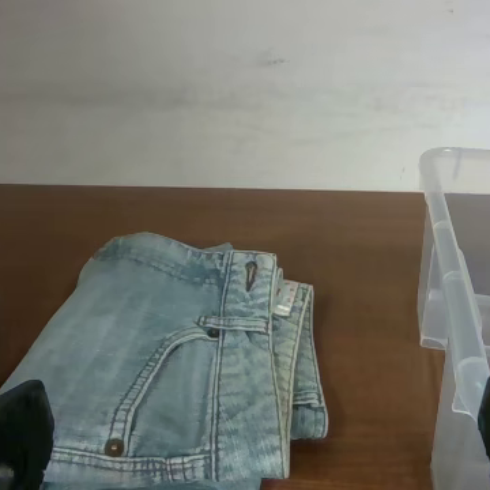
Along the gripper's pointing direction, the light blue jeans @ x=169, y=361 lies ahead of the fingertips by 0.162m.
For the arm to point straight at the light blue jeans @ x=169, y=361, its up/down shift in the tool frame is 0.128m down.
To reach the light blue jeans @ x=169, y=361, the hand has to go left.
